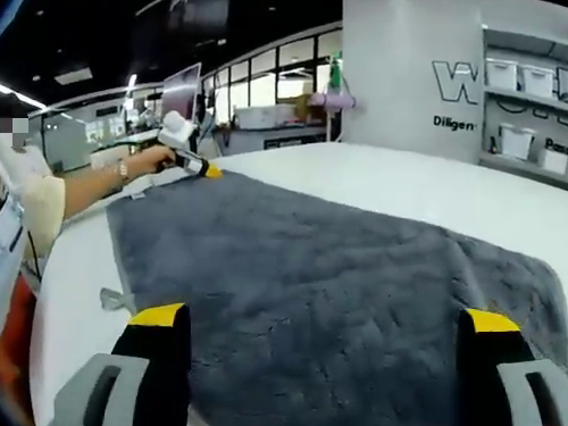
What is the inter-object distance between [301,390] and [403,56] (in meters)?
2.93

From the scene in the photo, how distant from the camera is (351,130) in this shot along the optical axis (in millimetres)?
2734

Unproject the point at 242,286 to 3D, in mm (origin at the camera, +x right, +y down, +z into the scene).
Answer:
(-36, 62, 196)

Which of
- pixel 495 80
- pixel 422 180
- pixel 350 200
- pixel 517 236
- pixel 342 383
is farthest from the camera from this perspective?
pixel 495 80

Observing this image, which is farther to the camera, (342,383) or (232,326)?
(232,326)

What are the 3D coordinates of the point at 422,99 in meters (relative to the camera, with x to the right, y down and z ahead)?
(1.460, -1.239, 2.079)

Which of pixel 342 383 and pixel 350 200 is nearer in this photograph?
pixel 342 383

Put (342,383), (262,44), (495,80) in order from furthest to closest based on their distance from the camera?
(262,44), (495,80), (342,383)

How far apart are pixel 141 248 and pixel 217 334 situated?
0.17 m

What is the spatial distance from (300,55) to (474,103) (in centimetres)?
321.4

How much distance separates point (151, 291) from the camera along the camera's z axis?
0.617ft

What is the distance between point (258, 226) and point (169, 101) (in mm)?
938

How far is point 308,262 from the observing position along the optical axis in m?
0.22

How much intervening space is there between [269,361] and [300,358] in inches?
0.75

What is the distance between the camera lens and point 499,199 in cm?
37.3

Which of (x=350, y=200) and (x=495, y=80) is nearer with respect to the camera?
(x=350, y=200)

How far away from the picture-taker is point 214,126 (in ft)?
9.57

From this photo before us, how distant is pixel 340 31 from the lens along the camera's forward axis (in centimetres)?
298.6

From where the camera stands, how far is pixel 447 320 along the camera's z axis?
0.13 metres

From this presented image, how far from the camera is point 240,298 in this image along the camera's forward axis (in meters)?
0.18

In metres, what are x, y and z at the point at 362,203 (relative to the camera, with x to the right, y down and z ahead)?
(0.132, -0.015, 0.389)

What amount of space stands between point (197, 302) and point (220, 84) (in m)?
7.02

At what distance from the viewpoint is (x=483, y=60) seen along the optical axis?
1.07 metres
